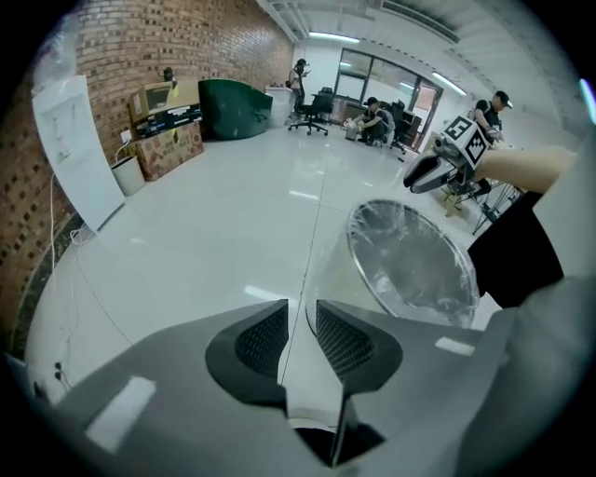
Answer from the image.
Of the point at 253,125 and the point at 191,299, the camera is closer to the point at 191,299.
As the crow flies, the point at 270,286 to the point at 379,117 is 3324 mm.
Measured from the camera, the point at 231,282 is 396 mm away.
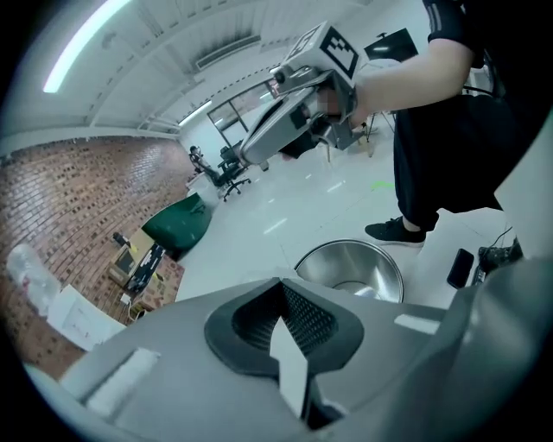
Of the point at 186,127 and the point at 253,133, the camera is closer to the point at 253,133.
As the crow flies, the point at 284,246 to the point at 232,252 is 524 mm.
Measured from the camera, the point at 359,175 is 960 mm away.
